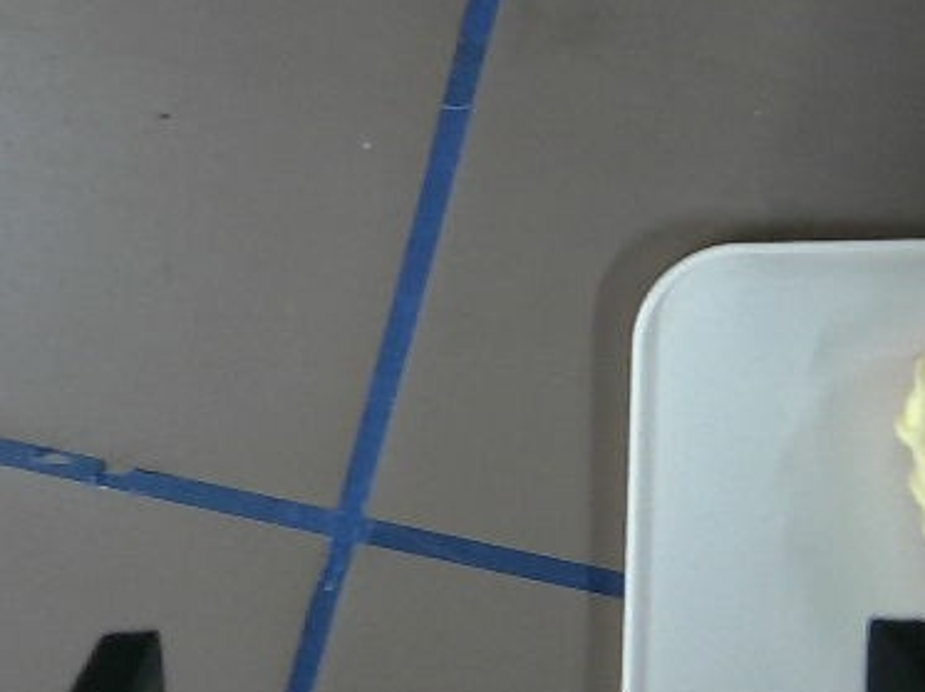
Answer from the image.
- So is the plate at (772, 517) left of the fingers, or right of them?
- Right.
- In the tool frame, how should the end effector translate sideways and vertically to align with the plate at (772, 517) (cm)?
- 11.2 cm to the right, 7.0 cm down.
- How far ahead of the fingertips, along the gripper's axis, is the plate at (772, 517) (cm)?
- 24.3 cm.
